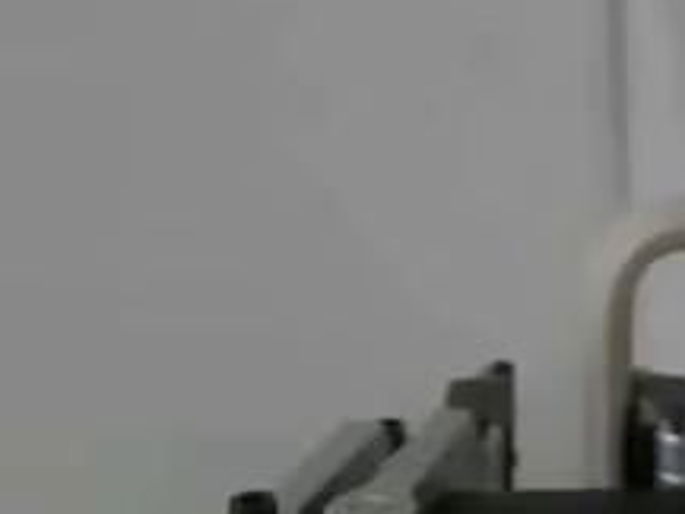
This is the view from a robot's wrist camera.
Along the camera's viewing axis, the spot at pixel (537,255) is 21.9 inches out.
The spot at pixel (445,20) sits 21.0 inches from the camera.
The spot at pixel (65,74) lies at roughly 21.9 inches from the camera.
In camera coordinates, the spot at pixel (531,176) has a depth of 21.5 inches.
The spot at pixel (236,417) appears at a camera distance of 23.2 inches.
